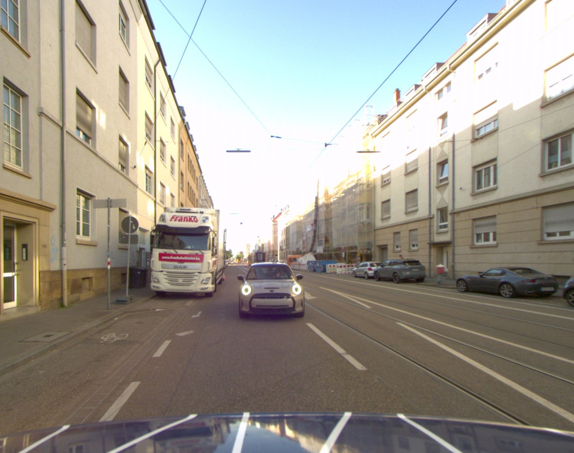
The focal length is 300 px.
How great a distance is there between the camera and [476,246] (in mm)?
20038

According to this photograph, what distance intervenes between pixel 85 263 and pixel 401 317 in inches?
409

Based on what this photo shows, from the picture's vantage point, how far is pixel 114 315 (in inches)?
304

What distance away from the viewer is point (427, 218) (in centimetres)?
2462

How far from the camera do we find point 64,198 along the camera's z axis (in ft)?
28.5

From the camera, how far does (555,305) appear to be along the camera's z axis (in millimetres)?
11932

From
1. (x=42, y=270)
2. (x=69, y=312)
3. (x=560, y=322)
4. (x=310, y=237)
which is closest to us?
(x=42, y=270)

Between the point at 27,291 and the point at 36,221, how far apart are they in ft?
6.11

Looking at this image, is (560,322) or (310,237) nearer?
(560,322)

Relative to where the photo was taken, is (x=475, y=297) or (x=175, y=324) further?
(x=475, y=297)

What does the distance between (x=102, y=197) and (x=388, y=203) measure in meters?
26.0

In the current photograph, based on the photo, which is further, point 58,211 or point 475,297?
point 475,297

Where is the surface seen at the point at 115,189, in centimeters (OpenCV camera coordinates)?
(-764, -162, 1270)

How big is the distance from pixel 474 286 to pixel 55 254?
16895 mm

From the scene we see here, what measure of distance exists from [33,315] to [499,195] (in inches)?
871

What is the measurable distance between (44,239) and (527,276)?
56.9 ft

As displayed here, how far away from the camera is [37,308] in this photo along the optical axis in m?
6.96

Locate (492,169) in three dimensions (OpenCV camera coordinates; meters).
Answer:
(11.63, -3.12, 19.75)

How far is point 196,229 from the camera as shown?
11310mm

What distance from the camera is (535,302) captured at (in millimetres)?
12551

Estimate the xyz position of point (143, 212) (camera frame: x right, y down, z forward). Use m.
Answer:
(-8.42, -0.81, 16.78)

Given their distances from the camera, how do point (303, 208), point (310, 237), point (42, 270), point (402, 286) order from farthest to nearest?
point (303, 208) → point (310, 237) → point (402, 286) → point (42, 270)

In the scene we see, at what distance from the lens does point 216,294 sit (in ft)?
42.6
